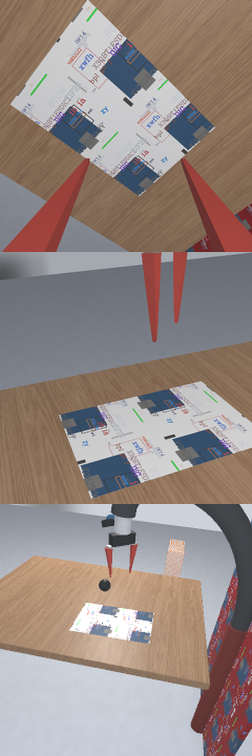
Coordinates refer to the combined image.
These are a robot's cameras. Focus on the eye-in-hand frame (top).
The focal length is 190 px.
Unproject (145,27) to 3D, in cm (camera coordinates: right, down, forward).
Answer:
(3.1, -15.2, 29.2)

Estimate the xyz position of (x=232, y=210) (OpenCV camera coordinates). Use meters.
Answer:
(0.243, 0.192, 0.417)

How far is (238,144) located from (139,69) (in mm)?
239

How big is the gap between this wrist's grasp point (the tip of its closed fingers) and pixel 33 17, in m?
0.27

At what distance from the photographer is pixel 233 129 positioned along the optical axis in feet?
1.14

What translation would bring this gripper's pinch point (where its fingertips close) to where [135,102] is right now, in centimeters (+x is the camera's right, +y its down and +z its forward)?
(0.8, -7.0, 16.9)

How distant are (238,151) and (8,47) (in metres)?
0.44

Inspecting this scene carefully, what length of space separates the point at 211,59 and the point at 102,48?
0.583 ft

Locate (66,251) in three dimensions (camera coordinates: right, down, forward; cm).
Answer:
(-42.2, 88.7, 139.9)

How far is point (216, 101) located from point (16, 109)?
1.140 feet

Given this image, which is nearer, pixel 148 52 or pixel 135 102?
pixel 148 52

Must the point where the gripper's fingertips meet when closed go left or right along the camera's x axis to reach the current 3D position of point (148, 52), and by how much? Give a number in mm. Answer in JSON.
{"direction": "right", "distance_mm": 28}

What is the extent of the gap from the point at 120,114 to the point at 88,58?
104 mm

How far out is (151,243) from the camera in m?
0.46

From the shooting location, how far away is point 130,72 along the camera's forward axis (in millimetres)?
316

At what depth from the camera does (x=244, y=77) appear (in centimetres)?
31.4

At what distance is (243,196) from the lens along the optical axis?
1.324 feet

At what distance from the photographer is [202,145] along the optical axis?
0.36m

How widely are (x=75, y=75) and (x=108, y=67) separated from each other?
5.6cm

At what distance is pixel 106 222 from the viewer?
43.2 centimetres

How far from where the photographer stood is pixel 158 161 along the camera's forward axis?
37.5 cm

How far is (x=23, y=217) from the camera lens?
129.1 cm
